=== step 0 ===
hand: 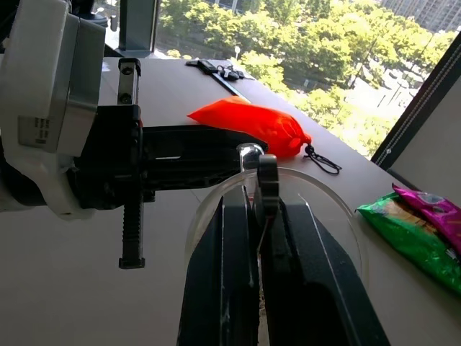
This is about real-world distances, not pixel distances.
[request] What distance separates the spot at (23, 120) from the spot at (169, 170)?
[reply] 0.074m.
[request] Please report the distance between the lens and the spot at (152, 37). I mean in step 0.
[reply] 0.967m.
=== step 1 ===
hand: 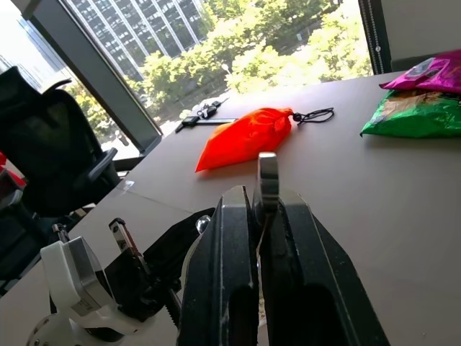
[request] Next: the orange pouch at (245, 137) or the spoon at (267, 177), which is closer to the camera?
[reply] The spoon.
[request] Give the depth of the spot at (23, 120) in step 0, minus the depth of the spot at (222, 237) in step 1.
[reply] 0.023m.
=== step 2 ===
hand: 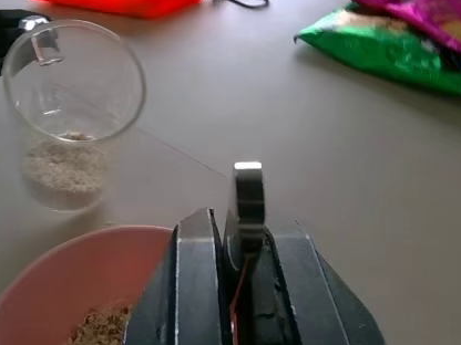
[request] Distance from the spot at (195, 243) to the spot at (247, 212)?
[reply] 0.013m.
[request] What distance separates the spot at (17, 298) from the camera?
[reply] 0.196m.
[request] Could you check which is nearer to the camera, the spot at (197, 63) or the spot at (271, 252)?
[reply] The spot at (271, 252).
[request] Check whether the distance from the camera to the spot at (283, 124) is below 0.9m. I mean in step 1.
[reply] Yep.
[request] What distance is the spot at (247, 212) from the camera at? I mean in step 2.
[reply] 0.068m.
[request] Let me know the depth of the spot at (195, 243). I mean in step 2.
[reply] 0.076m.
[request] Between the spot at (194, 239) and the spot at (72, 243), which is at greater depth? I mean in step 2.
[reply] The spot at (72, 243).
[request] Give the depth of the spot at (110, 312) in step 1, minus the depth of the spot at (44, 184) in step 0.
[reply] 0.081m.
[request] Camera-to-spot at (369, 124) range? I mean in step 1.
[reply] 0.411m.
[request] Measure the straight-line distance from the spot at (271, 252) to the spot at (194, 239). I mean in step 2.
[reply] 0.014m.
